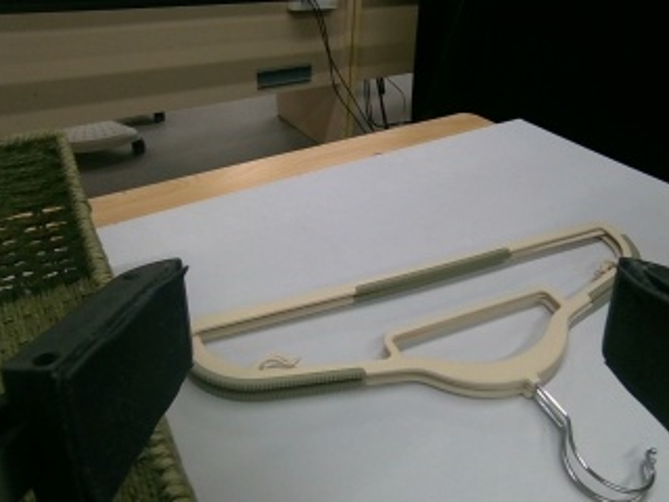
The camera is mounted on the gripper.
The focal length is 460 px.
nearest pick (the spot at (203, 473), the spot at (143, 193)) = The spot at (203, 473).
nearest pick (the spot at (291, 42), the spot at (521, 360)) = The spot at (521, 360).
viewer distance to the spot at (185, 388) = 29.3 cm.
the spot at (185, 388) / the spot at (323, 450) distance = 9.8 cm.
